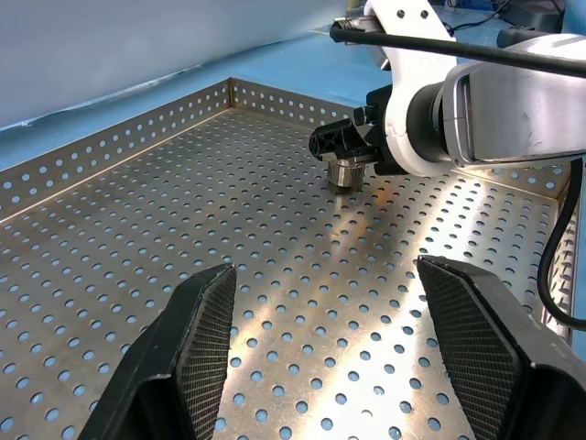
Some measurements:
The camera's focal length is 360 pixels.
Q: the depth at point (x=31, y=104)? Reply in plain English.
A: Roughly 17.3 in from the viewpoint.
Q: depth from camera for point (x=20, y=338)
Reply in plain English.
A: Approximately 8.7 in.
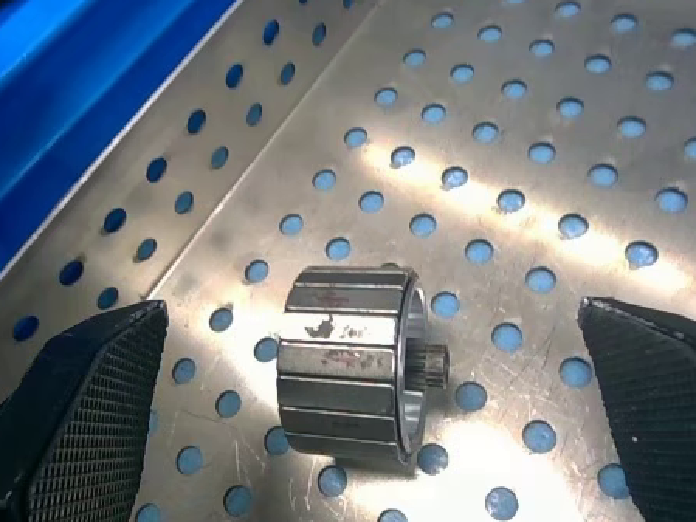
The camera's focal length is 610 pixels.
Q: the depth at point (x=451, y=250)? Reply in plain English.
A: Roughly 5.8 in from the viewpoint.
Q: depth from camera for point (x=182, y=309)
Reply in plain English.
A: Approximately 6.0 in.
